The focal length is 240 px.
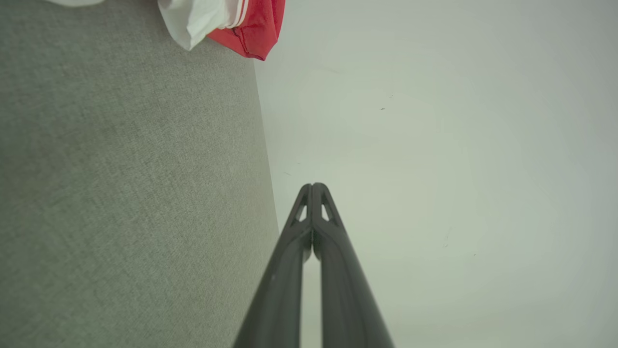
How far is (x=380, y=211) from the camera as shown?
0.689 m

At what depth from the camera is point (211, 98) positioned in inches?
10.39

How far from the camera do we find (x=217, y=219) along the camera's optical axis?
271 mm

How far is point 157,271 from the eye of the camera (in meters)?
0.174

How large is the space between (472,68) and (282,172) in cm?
52.0

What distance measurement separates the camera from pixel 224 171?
29.4cm

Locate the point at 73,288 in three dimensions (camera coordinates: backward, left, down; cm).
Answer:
(-11.7, 12.7, 5.5)

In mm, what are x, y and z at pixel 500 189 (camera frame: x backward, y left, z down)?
(-613, -517, 10)

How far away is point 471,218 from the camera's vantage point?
65.3 cm

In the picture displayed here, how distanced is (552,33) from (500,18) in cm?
11.4

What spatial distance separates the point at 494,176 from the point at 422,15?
0.442 m

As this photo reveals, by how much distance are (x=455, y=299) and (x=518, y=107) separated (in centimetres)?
62.5

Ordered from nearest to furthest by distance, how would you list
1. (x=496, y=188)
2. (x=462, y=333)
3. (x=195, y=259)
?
1. (x=195, y=259)
2. (x=496, y=188)
3. (x=462, y=333)

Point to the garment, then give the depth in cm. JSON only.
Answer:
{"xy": [251, 29], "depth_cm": 20.1}

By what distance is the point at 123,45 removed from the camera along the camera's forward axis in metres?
0.143

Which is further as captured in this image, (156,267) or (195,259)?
(195,259)

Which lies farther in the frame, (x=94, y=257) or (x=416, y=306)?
(x=416, y=306)

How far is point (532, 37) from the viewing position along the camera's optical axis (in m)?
0.455
